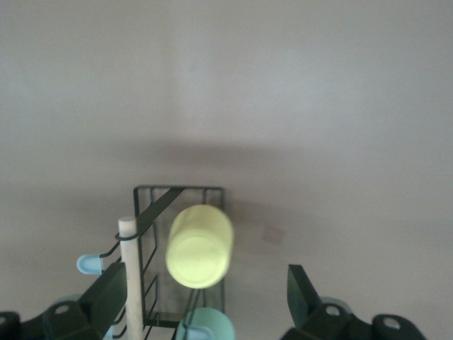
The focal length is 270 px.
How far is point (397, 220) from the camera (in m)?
0.376
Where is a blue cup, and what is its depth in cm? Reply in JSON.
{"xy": [90, 263], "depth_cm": 25.9}
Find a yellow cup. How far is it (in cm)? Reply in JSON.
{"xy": [202, 233], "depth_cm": 26.0}
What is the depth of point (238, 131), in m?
0.376
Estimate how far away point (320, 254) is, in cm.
39.5
